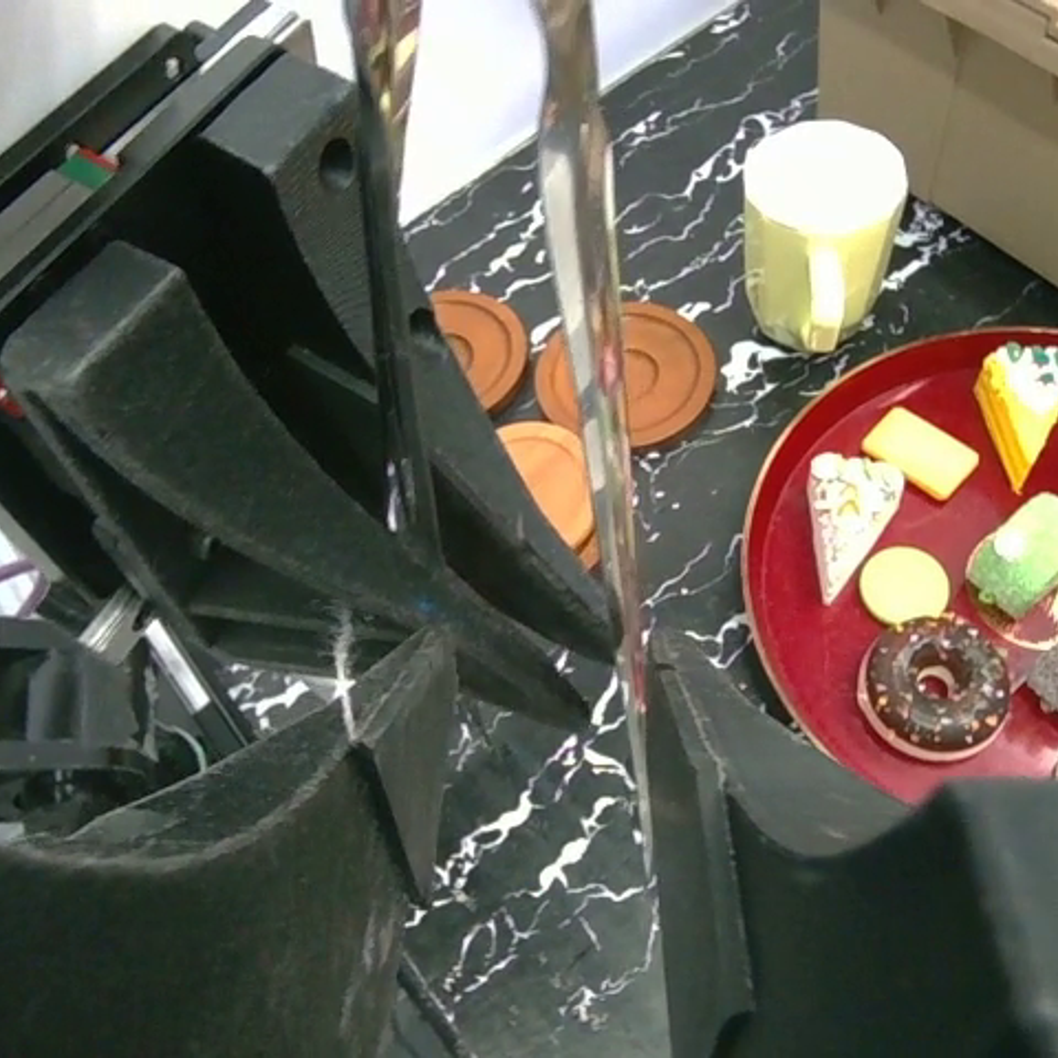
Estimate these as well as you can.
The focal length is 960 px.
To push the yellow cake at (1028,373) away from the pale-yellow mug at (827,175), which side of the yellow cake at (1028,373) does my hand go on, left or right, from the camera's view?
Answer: Left
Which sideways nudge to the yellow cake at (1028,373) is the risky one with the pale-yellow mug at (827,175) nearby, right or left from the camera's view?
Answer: Left
